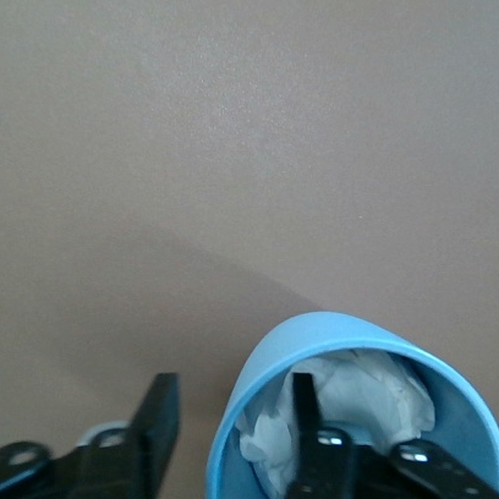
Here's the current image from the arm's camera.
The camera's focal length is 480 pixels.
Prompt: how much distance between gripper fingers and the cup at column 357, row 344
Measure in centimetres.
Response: roughly 4.9 cm

